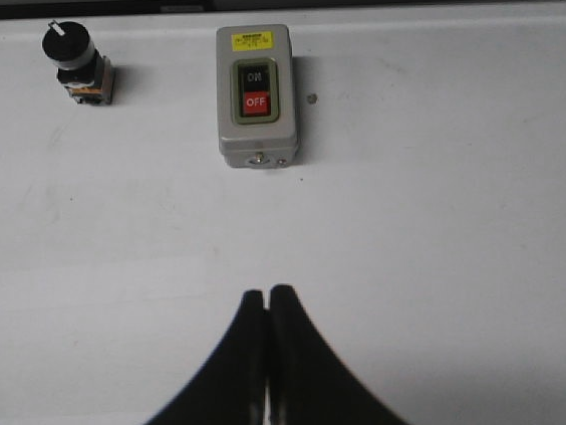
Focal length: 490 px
How far away from the viewer does the spot at pixel 292,269 sit? In cm, please. Digits only.
36.9
So which is further, the spot at pixel 148,320 or the spot at pixel 563,107?
spot at pixel 563,107
From where this photo was taken, how far away is the spot at pixel 394,273? In cm, please. Digits only.
36.8
how far away is the spot at pixel 247,220 from the camera in this shot
In cm, please. Digits only.
38.1
Tell me the distance from the viewpoint to the spot at pixel 265,253. In cm, please. Digits only.
37.3
How far is the spot at pixel 464,240 from where the picture was taken? In cm, please. Digits only.
37.6
